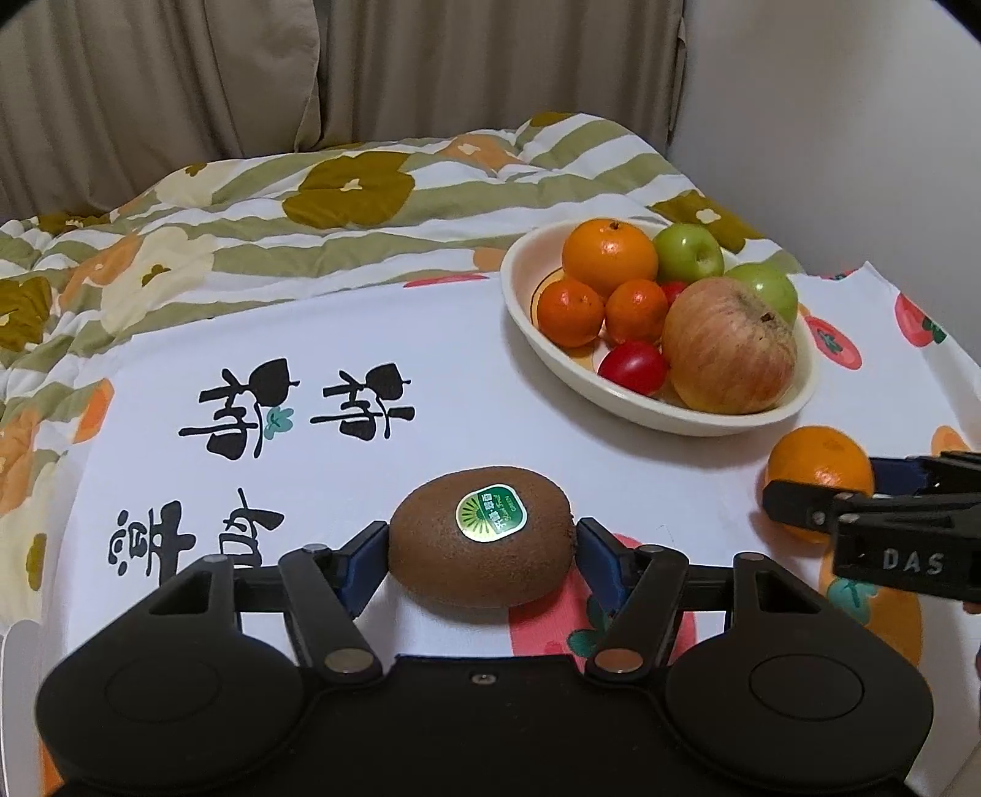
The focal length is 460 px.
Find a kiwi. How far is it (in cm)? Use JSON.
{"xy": [482, 537], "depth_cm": 13.3}
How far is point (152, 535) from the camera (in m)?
0.173
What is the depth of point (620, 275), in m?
0.252
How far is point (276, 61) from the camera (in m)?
0.711
